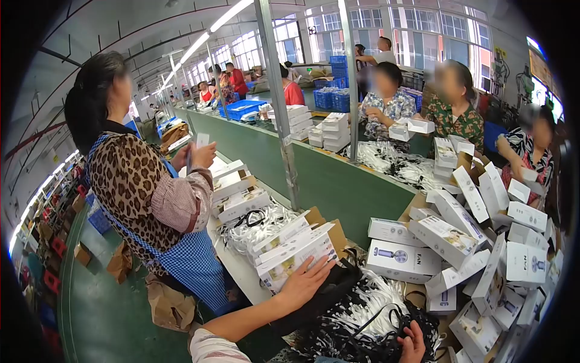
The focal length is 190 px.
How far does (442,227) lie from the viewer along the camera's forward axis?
378 millimetres

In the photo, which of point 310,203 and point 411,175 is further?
point 310,203

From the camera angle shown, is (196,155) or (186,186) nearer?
(186,186)

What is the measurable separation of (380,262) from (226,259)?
543mm

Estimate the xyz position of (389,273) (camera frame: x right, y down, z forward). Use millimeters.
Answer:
(293, 251, 446)

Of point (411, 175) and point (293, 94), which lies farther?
point (293, 94)

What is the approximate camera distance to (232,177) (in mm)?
876

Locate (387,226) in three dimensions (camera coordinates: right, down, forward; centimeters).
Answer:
(30.6, 12.0, 51.5)

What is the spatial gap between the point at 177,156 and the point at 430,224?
889 millimetres

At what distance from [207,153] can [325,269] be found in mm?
522

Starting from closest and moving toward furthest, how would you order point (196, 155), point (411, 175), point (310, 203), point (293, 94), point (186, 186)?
point (186, 186) < point (196, 155) < point (411, 175) < point (310, 203) < point (293, 94)

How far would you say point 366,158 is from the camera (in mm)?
1030

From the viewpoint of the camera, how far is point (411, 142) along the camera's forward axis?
72.15 inches

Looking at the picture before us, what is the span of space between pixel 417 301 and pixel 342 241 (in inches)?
12.36

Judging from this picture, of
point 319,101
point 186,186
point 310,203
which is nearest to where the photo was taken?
point 186,186

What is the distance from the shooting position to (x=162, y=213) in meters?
0.341

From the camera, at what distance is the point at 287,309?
340mm

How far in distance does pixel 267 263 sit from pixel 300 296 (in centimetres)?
11.2

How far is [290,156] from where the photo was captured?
2.010ft

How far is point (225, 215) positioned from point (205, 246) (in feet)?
0.546

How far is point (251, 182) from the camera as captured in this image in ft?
2.937

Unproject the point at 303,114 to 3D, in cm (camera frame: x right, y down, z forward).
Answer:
(10.9, -55.8, 133.7)

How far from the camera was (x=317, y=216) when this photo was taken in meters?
0.602
